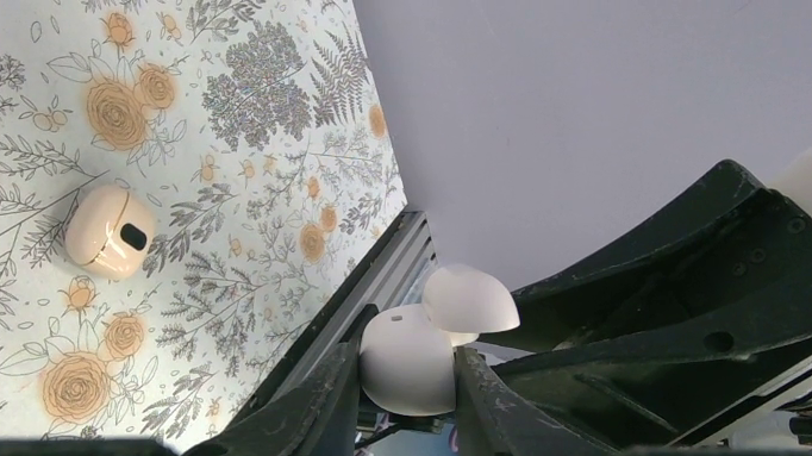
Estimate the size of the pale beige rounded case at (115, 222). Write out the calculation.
True span ≈ 5.2 cm
Edge pixels: (91, 272), (130, 193)
Span in the image = sqrt((130 - 91)^2 + (272 - 193)^2) = 88 px
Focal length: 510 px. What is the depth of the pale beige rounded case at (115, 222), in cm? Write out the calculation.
Distance = focal length * true span / span in the image = 510 * 5.2 / 88 = 30.1 cm
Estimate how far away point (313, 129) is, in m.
0.52
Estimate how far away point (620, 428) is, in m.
0.20
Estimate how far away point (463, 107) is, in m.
0.66
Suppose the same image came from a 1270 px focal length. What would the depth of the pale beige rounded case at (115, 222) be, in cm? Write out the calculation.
Distance = focal length * true span / span in the image = 1270 * 5.2 / 88 = 75.0 cm
